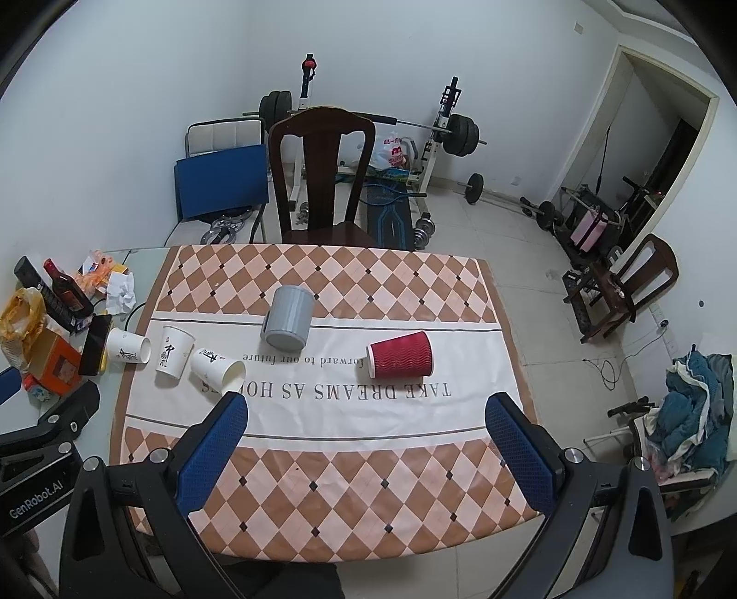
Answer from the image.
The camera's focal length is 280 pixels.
Query: Give me the longest visible dimension of the red ribbed cup seen at (405, 356).
A: 0.051 m
B: 0.542 m
C: 0.247 m
D: 0.112 m
Result: D: 0.112 m
Query: Please report the distance between the lens and the white paper cup seen at (224, 373).
A: 0.888 m
B: 1.906 m
C: 0.413 m
Result: C: 0.413 m
Query: Width of the red ribbed cup seen at (405, 356) please.
A: 0.072 m
B: 0.284 m
C: 0.143 m
Result: A: 0.072 m
Query: Is it the red ribbed cup seen at (405, 356) or the black disc seen at (474, 188) that's closer to the camera?
A: the black disc
B: the red ribbed cup
Result: B: the red ribbed cup
